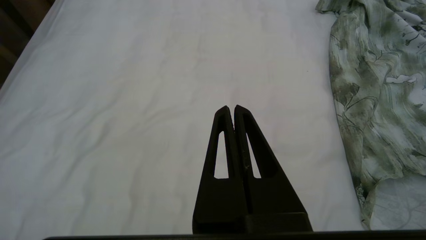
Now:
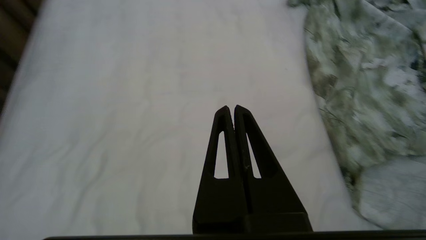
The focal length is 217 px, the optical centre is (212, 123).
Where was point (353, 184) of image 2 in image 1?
[365, 196]
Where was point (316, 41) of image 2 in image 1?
[341, 48]
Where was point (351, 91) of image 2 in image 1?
[373, 101]
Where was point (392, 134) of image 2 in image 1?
[412, 151]
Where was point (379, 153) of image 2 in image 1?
[397, 168]
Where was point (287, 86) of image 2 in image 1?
[306, 87]
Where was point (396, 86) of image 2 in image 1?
[420, 105]
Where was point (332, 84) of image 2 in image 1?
[353, 92]
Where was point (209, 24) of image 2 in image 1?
[234, 16]
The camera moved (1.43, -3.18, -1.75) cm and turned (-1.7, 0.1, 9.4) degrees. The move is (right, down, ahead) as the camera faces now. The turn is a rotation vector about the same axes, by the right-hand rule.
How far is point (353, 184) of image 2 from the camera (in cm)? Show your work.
Match in image 1: (365, 196)
Lens distortion: small
Corrected for the turn = (365, 196) rotated by (1.7, -0.1, -9.4) degrees = (373, 163)
Disparity in y = 163 - 184 = -21 px
Pixels from centre = 163 - 123 = 40 px
Depth = (focal length * move down - pixels from centre * move ahead) / disparity = (217 * (-3.18) - 40 * (-1.75)) / (-21) = (-690.06 - (-70)) / (-21) = -620.06 / (-21) = 29.5 cm
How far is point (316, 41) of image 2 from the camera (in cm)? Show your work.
Match in image 1: (341, 48)
Lens distortion: small
Corrected for the turn = (341, 48) rotated by (1.7, -0.1, -9.4) degrees = (327, 20)
Disparity in y = 20 - 41 = -21 px
Pixels from centre = 20 - 123 = -103 px
Depth = (focal length * move down - pixels from centre * move ahead) / disparity = (217 * (-3.18) - (-103) * (-1.75)) / (-21) = (-690.06 - 180.25) / (-21) = -870.31 / (-21) = 41.4 cm
